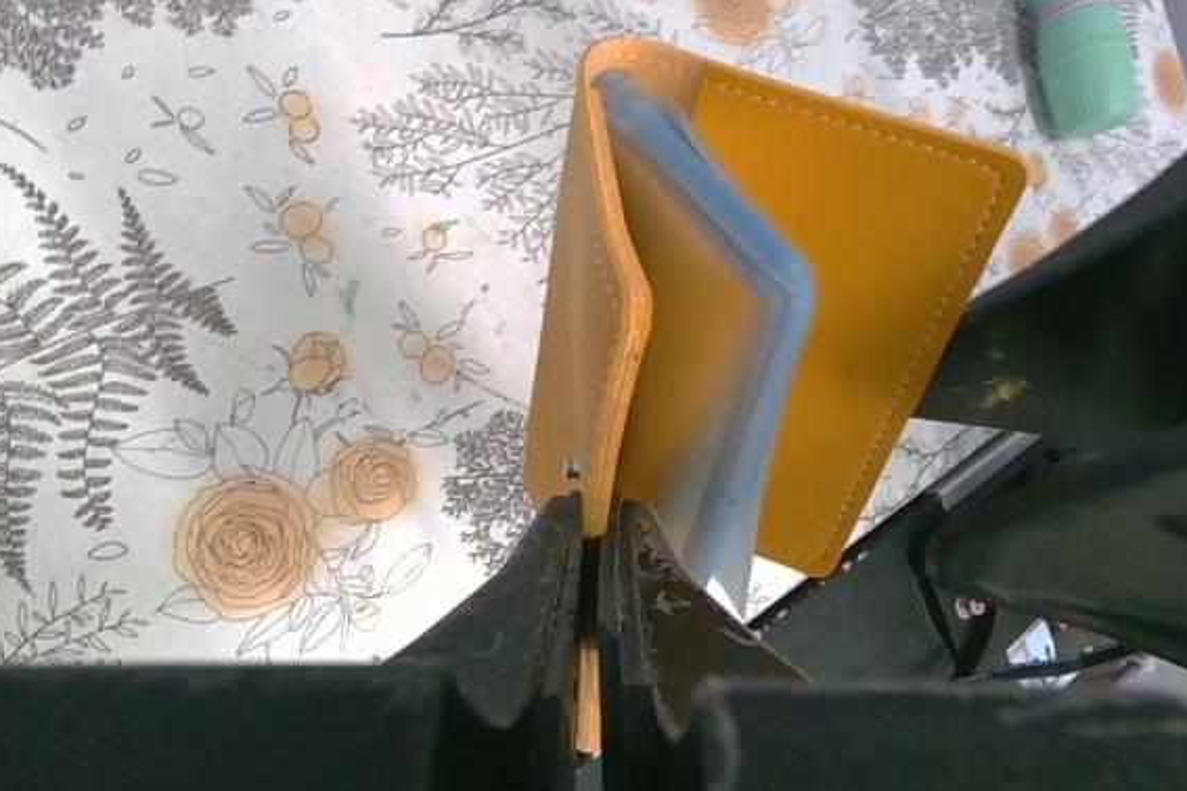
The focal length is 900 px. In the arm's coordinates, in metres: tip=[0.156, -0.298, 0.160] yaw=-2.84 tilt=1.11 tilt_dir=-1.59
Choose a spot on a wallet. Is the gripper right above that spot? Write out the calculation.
Wallet: pixel (886, 193)
Where the gripper would land: (598, 520)
Offset right in the picture ≈ 0.043 m
Offset up in the picture ≈ 0.058 m
Picture right, in the arm's axes = (cos(yaw), sin(yaw)) = (cos(-2.84), sin(-2.84)) = (-0.955, -0.297)
Picture up, in the arm's axes = (-sin(yaw), cos(yaw)) = (0.297, -0.955)
Move = offset right × picture right + offset up × picture up = 0.043 × (-0.955, -0.297) + 0.058 × (0.297, -0.955) = (-0.024, -0.068) m
Goal = tip + move = (0.156, -0.298) + (-0.024, -0.068) = (0.132, -0.366) m
Distance to move = √((-0.024)² + (-0.068)²) = 0.072 m
Lined up (within 0.02 m)? 0.072 ≥ 0.02, so no
